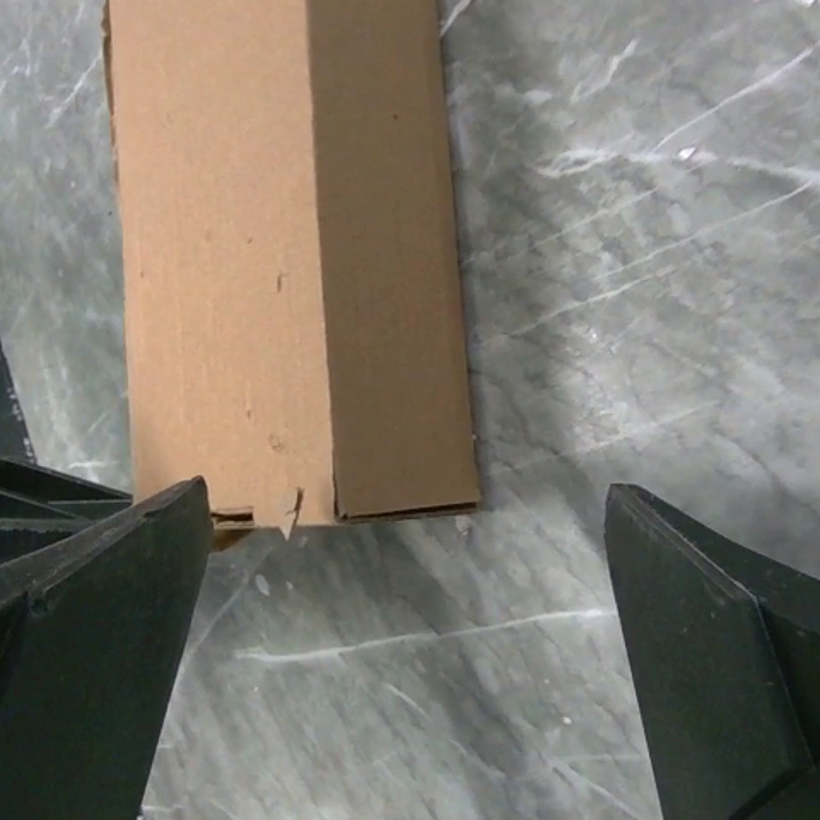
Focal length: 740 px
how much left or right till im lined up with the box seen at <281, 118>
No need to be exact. Estimate: 32 millimeters to the left.
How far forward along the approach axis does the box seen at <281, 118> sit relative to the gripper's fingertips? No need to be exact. 86 millimeters forward.
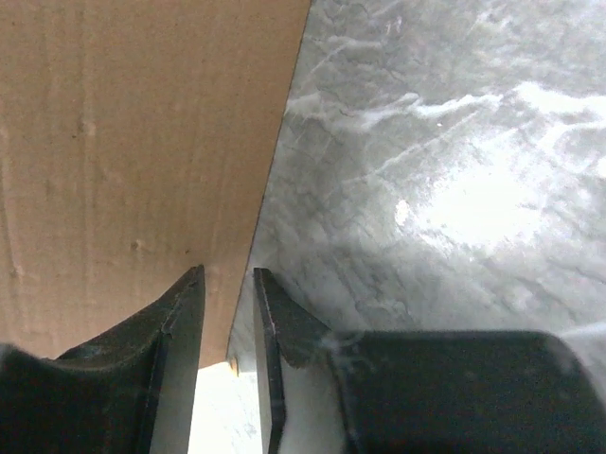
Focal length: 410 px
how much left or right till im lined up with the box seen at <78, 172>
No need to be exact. Estimate: 38 millimeters to the left.
